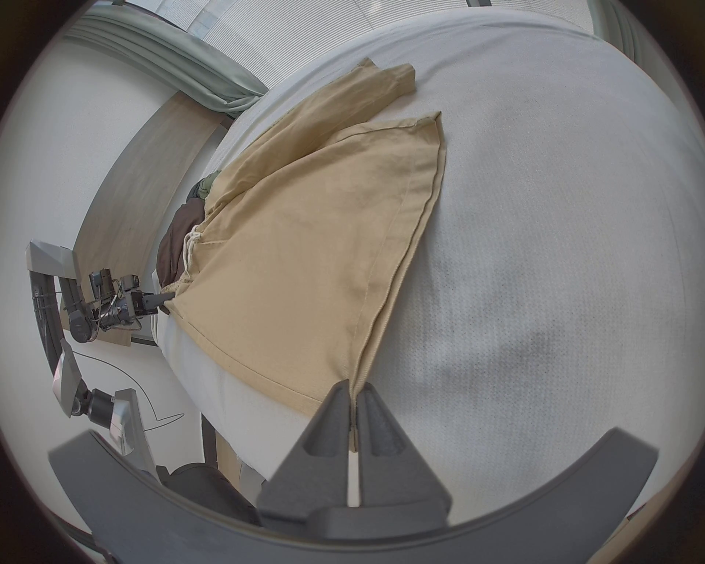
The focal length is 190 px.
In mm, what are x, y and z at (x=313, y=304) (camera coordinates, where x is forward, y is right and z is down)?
(133, -27, 15)

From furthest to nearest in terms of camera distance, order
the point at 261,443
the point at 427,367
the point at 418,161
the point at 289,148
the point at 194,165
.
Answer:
the point at 194,165 → the point at 289,148 → the point at 261,443 → the point at 418,161 → the point at 427,367

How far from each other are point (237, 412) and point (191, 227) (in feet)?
1.50

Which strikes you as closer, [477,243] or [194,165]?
[477,243]

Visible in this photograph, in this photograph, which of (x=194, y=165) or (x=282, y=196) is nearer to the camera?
(x=282, y=196)

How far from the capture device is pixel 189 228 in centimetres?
38.8

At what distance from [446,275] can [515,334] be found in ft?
0.16

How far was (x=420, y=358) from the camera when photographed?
0.319 feet

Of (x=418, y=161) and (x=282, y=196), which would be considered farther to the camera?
(x=282, y=196)

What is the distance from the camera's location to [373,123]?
0.504 ft

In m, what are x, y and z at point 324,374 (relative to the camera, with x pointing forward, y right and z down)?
(0.112, -0.017, 0.058)

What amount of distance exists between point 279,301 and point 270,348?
39 millimetres

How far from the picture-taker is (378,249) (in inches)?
4.59

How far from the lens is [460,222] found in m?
0.10

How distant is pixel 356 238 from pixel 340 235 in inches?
0.60

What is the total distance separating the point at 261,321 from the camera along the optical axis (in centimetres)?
15.6

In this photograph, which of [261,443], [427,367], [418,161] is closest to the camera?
[427,367]

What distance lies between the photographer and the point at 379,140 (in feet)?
0.47

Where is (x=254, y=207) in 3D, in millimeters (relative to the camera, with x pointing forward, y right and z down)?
(222, -126, -98)

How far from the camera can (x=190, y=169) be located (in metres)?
0.78

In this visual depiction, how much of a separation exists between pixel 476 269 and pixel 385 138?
13.3 cm

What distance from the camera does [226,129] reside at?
0.93 m

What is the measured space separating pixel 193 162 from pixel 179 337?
1.07 meters
